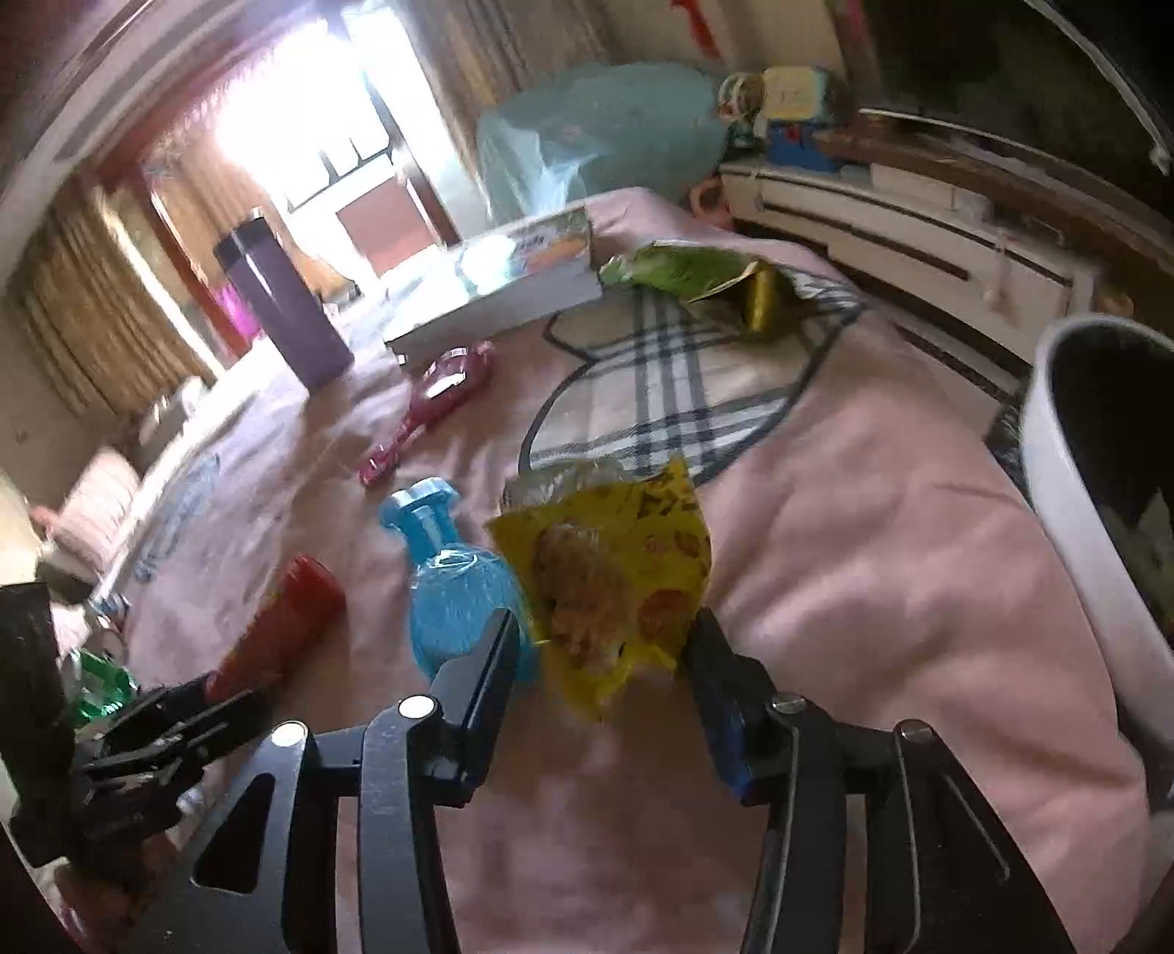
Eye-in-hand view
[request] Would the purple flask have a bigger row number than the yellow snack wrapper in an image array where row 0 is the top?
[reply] No.
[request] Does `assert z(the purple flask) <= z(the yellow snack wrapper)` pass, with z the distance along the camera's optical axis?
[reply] No.
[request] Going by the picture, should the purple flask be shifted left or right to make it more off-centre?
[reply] Left.
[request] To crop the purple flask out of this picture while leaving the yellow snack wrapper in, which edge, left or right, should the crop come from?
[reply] Left.
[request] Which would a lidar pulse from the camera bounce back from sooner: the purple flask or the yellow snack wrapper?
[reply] The yellow snack wrapper.
